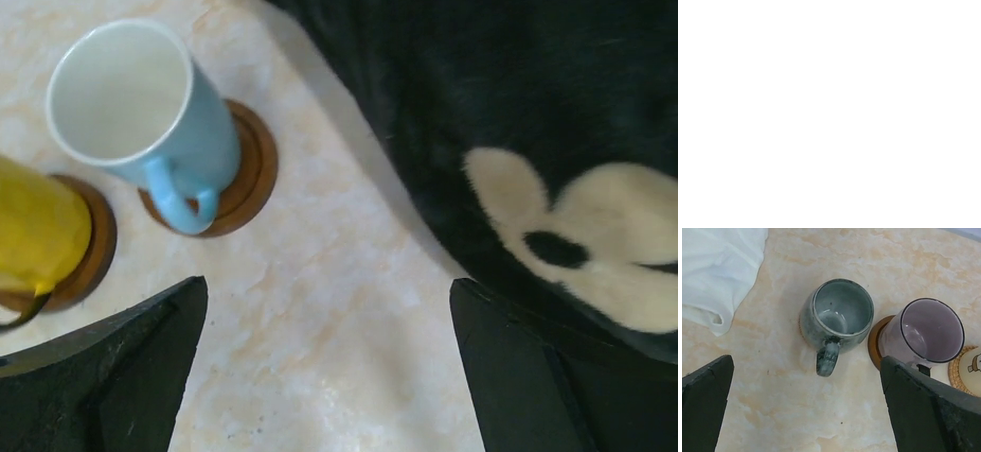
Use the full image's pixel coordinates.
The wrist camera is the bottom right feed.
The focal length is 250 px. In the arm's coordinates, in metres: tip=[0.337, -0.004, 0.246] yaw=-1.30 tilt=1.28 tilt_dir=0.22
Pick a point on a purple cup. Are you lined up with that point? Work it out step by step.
Purple cup: at (925, 333)
Going straight down, the gripper lands at: (785, 407)
Offset right in the image ≈ 0.211 m
Offset up in the image ≈ 0.111 m
Image right, in the arm's axes = (cos(yaw), sin(yaw)) = (cos(-1.30), sin(-1.30)) = (0.267, -0.964)
Image up, in the arm's axes = (-sin(yaw), cos(yaw)) = (0.964, 0.267)
Move = offset right · image right + offset up · image up = 0.211 · (0.267, -0.964) + 0.111 · (0.964, 0.267) = (0.163, -0.174) m
New position = tip + move = (0.337, -0.004) + (0.163, -0.174) = (0.500, -0.178) m
Distance to move = √(0.163² + (-0.174)²) = 0.238 m
Lined up (within 0.02 m)? 0.238 ≥ 0.02, so no
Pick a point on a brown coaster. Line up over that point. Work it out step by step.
Brown coaster: at (875, 347)
Going straight down, the gripper lands at: (785, 407)
Offset right in the image ≈ 0.134 m
Offset up in the image ≈ 0.090 m
Image right, in the arm's axes = (cos(yaw), sin(yaw)) = (cos(-1.30), sin(-1.30)) = (0.267, -0.964)
Image up, in the arm's axes = (-sin(yaw), cos(yaw)) = (0.964, 0.267)
Move = offset right · image right + offset up · image up = 0.134 · (0.267, -0.964) + 0.090 · (0.964, 0.267) = (0.123, -0.105) m
New position = tip + move = (0.337, -0.004) + (0.123, -0.105) = (0.460, -0.109) m
Distance to move = √(0.123² + (-0.105)²) = 0.162 m
Lined up already (within 0.02 m)? 0.162 ≥ 0.02, so no
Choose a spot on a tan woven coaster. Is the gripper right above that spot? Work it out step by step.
Tan woven coaster: at (957, 369)
Going straight down, the gripper lands at: (785, 407)
Offset right in the image ≈ 0.275 m
Offset up in the image ≈ 0.063 m
Image right, in the arm's axes = (cos(yaw), sin(yaw)) = (cos(-1.30), sin(-1.30)) = (0.267, -0.964)
Image up, in the arm's axes = (-sin(yaw), cos(yaw)) = (0.964, 0.267)
Move = offset right · image right + offset up · image up = 0.275 · (0.267, -0.964) + 0.063 · (0.964, 0.267) = (0.134, -0.248) m
New position = tip + move = (0.337, -0.004) + (0.134, -0.248) = (0.471, -0.252) m
Distance to move = √(0.134² + (-0.248)²) = 0.282 m
Lined up (within 0.02 m)? 0.282 ≥ 0.02, so no
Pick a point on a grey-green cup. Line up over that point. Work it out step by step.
Grey-green cup: at (836, 313)
Going straight down, the gripper lands at: (785, 407)
Offset right in the image ≈ 0.074 m
Offset up in the image ≈ 0.140 m
Image right, in the arm's axes = (cos(yaw), sin(yaw)) = (cos(-1.30), sin(-1.30)) = (0.267, -0.964)
Image up, in the arm's axes = (-sin(yaw), cos(yaw)) = (0.964, 0.267)
Move = offset right · image right + offset up · image up = 0.074 · (0.267, -0.964) + 0.140 · (0.964, 0.267) = (0.155, -0.034) m
New position = tip + move = (0.337, -0.004) + (0.155, -0.034) = (0.492, -0.038) m
Distance to move = √(0.155² + (-0.034)²) = 0.159 m
Lined up already (within 0.02 m)? 0.159 ≥ 0.02, so no
